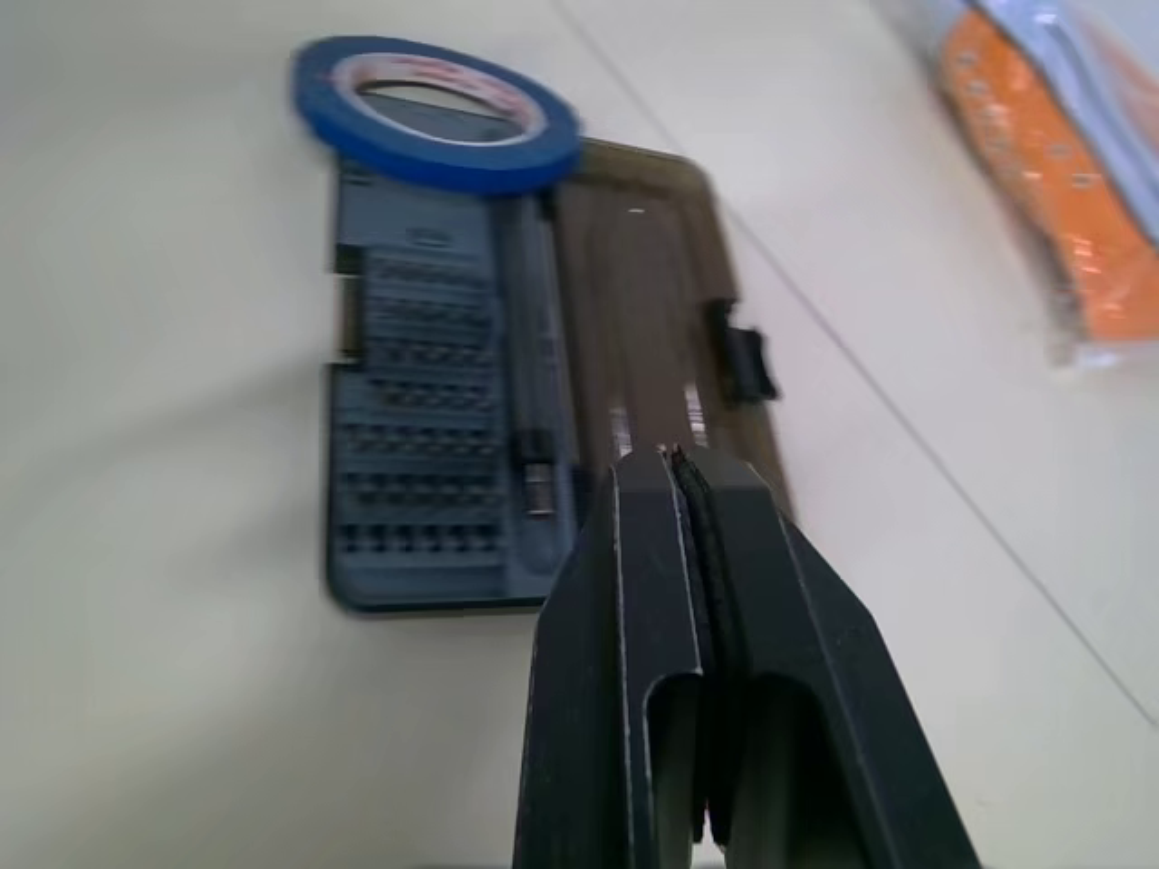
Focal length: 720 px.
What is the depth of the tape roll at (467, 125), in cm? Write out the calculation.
Physical size ≈ 10.2 cm
Edge pixels: (293, 82), (578, 153)
Size in the image = sqrt((578 - 293)^2 + (153 - 82)^2) = 294 px
Distance = focal length * physical size / size in the image = 720 * 10.2 / 294 = 25.0 cm
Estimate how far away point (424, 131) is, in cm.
27.0
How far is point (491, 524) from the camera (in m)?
0.22
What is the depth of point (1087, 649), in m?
0.33
